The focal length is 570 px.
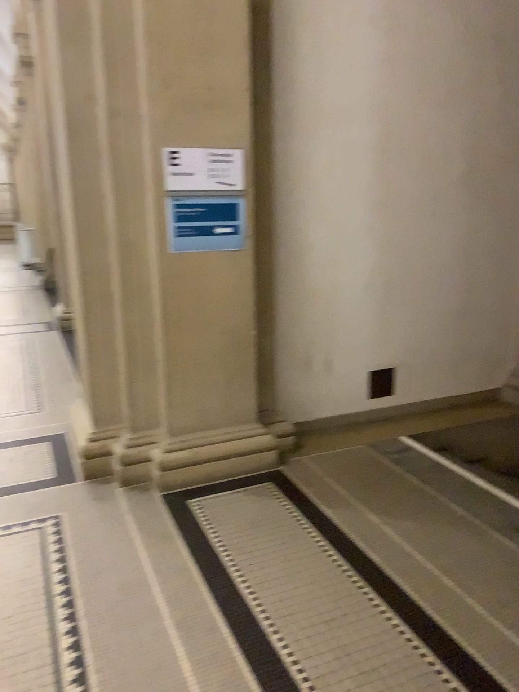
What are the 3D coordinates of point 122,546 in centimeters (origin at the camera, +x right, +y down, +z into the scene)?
(-64, 93, 266)

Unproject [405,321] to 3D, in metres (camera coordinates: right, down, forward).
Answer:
(1.02, -0.16, 4.06)

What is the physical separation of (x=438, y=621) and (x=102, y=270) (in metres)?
2.37

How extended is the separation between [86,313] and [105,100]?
3.75 ft

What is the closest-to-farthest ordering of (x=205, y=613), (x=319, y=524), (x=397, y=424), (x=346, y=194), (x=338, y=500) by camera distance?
(x=205, y=613), (x=319, y=524), (x=338, y=500), (x=346, y=194), (x=397, y=424)

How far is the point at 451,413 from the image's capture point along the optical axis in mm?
4324

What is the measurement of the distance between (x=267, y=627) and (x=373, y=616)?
15.9 inches

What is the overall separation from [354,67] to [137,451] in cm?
263

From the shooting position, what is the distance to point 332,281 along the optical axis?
375 centimetres

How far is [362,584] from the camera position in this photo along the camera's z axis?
236 cm

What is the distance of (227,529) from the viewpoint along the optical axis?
278 centimetres

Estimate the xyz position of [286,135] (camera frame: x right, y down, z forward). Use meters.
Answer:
(0.15, -1.24, 3.42)

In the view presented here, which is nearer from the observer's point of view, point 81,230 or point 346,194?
point 81,230

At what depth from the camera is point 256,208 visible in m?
3.33

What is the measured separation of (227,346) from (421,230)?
167 cm

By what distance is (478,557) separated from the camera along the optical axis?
2523 millimetres

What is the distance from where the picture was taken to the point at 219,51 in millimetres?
2875

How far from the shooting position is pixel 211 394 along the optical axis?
328 cm

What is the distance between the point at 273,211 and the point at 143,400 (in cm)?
136

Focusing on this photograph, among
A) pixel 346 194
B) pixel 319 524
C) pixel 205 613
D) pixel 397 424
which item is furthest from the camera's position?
pixel 397 424

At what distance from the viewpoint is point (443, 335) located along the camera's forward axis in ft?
13.8

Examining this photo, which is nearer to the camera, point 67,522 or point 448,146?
point 67,522

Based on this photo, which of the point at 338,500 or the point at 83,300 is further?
the point at 83,300
